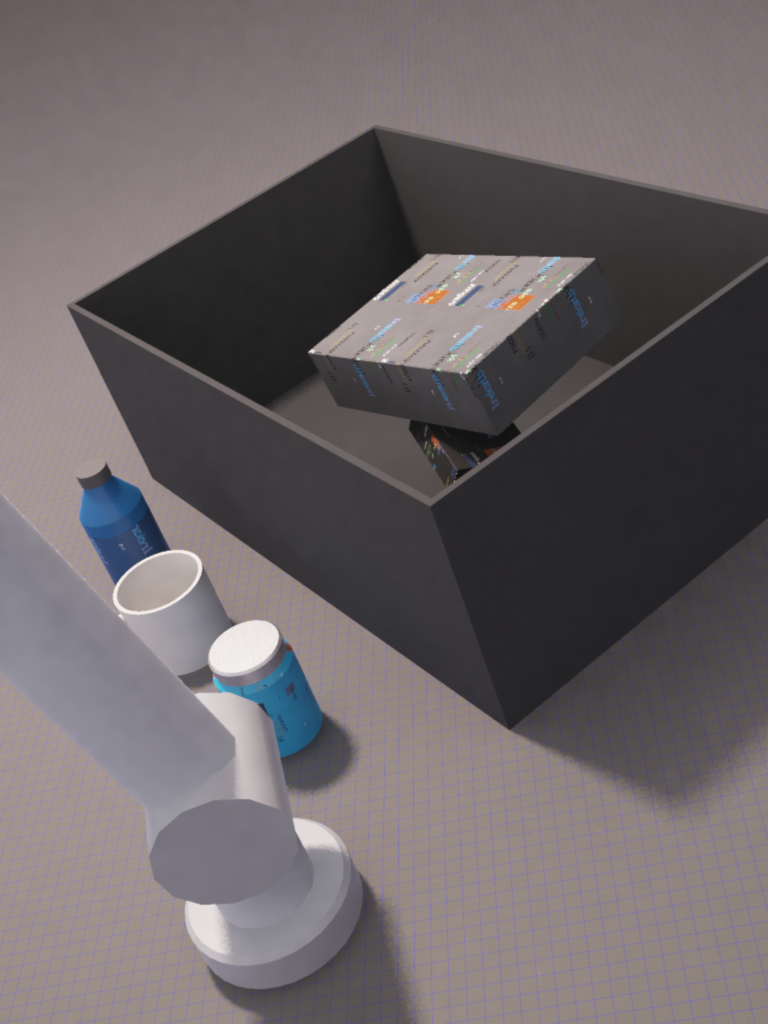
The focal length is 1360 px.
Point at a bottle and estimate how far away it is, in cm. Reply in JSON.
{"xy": [117, 519], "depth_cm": 123.7}
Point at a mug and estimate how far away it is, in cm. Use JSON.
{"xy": [179, 620], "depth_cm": 116.6}
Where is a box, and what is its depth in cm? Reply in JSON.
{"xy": [468, 338], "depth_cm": 106.6}
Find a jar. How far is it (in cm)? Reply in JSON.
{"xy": [267, 680], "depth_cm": 103.2}
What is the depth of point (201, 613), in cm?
117.8
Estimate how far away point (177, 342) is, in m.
1.43
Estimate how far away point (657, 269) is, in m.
1.23
